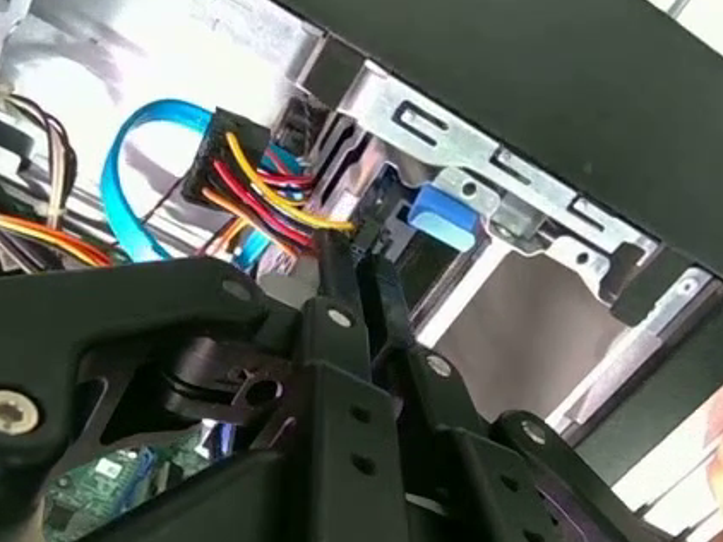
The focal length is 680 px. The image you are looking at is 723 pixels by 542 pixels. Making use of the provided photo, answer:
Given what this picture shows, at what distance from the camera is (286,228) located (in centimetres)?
17.6

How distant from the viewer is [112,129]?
309 millimetres

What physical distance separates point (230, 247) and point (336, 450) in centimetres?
19.2

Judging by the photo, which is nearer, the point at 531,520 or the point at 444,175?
the point at 531,520

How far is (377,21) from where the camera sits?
0.441ft

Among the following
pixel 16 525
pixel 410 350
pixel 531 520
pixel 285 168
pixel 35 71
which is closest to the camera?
pixel 16 525

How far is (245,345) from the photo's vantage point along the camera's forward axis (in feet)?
0.352

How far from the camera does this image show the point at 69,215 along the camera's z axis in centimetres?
32.1

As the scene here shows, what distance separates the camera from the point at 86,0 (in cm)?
28.5

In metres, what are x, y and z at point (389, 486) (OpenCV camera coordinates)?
(0.003, 0.026, 0.081)

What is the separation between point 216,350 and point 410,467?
0.036m

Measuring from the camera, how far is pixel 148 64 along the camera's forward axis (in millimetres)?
297

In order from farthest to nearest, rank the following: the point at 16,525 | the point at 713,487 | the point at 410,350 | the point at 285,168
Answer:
the point at 713,487, the point at 285,168, the point at 410,350, the point at 16,525

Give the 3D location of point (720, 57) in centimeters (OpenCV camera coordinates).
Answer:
(7.0, -4.2, 14.3)

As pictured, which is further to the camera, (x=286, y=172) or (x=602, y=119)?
(x=286, y=172)

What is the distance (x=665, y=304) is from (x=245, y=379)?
11.4 cm

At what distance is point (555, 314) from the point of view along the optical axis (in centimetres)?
24.4

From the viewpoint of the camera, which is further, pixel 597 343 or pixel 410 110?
pixel 597 343

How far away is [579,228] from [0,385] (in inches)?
5.16

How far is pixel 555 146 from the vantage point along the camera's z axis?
148 mm

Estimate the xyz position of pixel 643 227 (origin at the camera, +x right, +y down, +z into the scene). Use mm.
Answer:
(62, -9, 158)

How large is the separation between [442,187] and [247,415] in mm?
80
